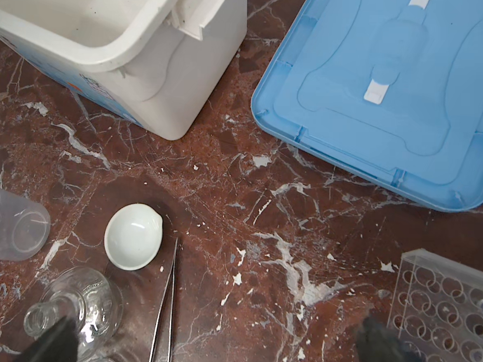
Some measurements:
Question: If the camera rolled a full turn around its lens axis, which side of the image would the blue lid be on, right or left?
(A) left
(B) right
Answer: (B) right

Question: For someone facing the lens head-on, which arm, right or left, would have to reach across their body to touch the blue lid?
(A) left
(B) right
Answer: (B) right

